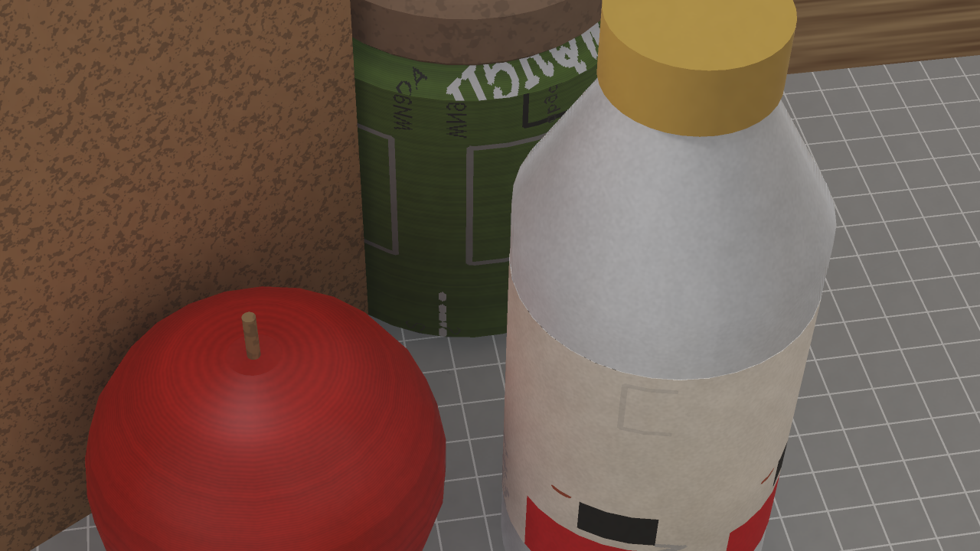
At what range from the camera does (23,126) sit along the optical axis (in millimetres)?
278

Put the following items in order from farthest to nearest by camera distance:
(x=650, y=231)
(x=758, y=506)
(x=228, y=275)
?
(x=228, y=275) > (x=758, y=506) > (x=650, y=231)

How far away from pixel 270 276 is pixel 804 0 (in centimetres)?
21.0

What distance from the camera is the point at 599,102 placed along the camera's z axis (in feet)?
0.865

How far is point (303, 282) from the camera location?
1.167 ft

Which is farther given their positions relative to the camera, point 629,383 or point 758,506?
point 758,506

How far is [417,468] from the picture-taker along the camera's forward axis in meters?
0.305

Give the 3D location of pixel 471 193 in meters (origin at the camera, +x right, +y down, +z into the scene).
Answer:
(-0.004, -0.017, 0.347)

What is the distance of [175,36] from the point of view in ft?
0.950

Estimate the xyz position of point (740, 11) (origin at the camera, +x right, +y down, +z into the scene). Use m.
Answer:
(0.039, -0.041, 0.252)

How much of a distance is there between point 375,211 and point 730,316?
0.115 m

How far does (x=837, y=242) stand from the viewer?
1.352 ft

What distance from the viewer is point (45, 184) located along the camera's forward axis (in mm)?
289

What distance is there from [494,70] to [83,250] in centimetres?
8.8

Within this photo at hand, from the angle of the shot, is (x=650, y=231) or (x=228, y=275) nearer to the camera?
(x=650, y=231)

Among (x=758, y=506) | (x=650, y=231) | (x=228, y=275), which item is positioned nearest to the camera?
(x=650, y=231)

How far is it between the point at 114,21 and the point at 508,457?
4.45 inches

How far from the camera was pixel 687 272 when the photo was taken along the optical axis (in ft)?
0.856

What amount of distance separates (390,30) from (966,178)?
181 millimetres

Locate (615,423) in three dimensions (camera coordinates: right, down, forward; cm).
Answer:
(2.2, 2.6, 28.4)

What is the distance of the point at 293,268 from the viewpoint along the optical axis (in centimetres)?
35.1

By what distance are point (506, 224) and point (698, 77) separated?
117 millimetres
